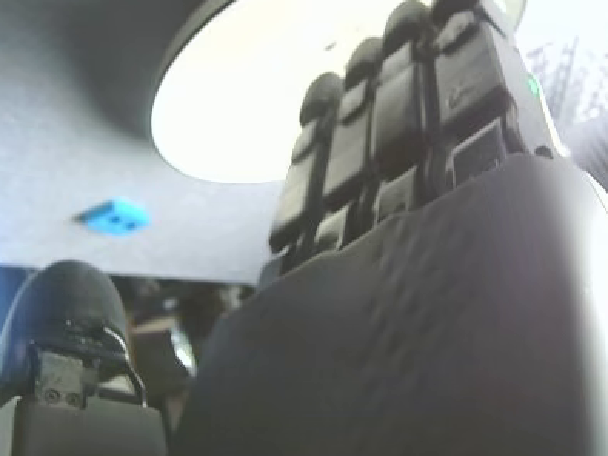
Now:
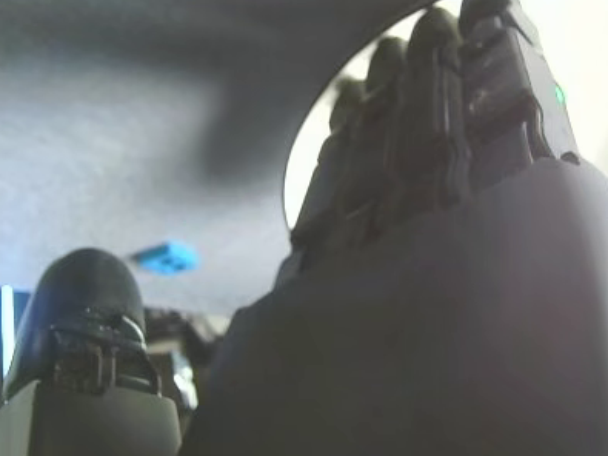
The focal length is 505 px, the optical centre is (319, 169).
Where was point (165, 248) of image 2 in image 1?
[111, 206]
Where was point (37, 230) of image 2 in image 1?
out of view
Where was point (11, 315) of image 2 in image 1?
out of view
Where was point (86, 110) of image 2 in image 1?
out of view
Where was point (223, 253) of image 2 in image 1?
[177, 208]
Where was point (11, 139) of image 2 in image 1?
out of view
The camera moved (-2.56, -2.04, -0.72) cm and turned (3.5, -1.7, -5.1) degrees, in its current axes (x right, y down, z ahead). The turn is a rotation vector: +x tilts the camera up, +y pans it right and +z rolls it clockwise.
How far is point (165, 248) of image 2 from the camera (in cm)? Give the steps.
In image 1: (111, 206)
Lens distortion: small
Without the rotation = (111, 206) rotated by (-3.5, 1.7, 5.1) degrees = (123, 219)
Shift in x = 123 − 165 = -42 px
Pixels from centre = 123 − 319 = -196 px
Depth = (focal length × move right − pixels from centre × move ahead) ÷ shift = (505 × (-2.56) − (-196) × (-0.72)) ÷ (-42) = (-1292.8 − 141.12) ÷ (-42) = -1433.92 ÷ (-42) = 34.1 cm
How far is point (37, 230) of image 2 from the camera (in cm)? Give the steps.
In image 1: out of view, so can't triangulate
Estimated depth ≈ 26.5 cm
